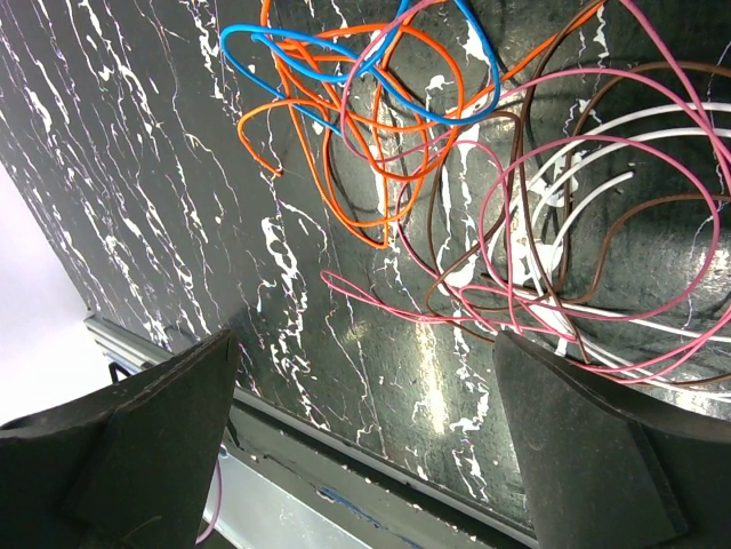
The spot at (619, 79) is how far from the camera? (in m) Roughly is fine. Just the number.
0.14
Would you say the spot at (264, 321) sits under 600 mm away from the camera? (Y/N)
Y
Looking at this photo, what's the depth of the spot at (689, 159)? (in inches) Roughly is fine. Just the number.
5
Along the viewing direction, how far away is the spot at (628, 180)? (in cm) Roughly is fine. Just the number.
15
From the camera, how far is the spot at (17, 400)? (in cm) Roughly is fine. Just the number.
71
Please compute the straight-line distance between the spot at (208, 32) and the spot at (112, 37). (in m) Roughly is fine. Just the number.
0.10
